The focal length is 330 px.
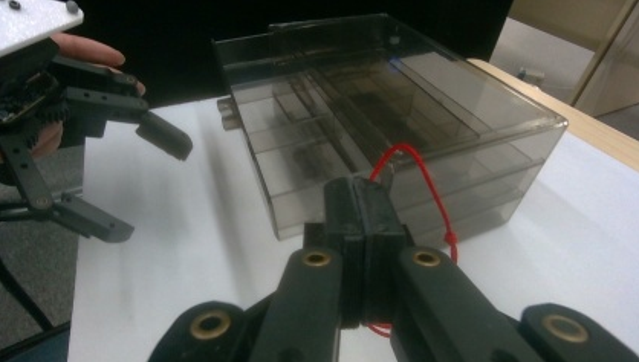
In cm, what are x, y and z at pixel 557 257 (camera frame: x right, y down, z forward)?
(18.7, 6.0, 25.9)

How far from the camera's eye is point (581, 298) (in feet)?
0.77

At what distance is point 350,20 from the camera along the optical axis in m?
0.34

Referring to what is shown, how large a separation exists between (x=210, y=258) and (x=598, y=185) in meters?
0.36

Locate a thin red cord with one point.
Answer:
[431,188]

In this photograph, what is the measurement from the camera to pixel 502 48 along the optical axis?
2.23 meters

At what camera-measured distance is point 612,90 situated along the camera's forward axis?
1.57 meters

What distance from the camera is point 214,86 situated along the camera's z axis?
1.27 meters

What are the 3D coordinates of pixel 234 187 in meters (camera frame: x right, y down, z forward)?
(-0.080, 0.006, 0.313)

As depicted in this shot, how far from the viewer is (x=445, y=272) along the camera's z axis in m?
0.07

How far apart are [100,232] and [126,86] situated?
108 mm

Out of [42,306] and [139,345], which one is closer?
[139,345]

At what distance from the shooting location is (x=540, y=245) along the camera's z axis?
0.875 ft

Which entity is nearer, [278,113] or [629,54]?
[278,113]

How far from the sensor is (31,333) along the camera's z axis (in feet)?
2.78

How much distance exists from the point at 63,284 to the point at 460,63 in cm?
117.3

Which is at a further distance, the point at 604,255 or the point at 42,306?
the point at 42,306

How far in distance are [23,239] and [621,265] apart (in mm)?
1458
